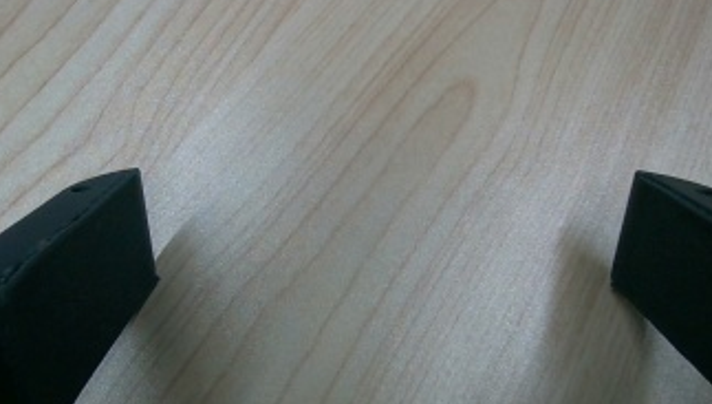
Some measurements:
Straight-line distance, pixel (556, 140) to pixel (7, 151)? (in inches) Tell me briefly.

Pixel (7, 151) lies at a distance from pixel (556, 140) of about 5 inches.

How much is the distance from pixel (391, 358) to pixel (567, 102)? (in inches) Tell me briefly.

The Euclidean distance from pixel (391, 358) to pixel (567, 102) measures 3 inches.

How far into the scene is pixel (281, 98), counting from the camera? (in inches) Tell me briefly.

In camera coordinates, pixel (281, 98) has a depth of 4 inches.

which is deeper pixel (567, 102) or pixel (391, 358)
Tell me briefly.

For pixel (567, 102) versus pixel (391, 358), the deeper object is pixel (567, 102).

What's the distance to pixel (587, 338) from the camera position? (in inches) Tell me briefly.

Along the camera's viewing axis, pixel (587, 338) is 4 inches out.

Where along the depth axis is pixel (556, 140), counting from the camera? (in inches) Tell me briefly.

Pixel (556, 140) is at a depth of 4 inches.

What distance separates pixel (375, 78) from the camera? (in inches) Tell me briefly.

Pixel (375, 78) has a depth from the camera of 5 inches.

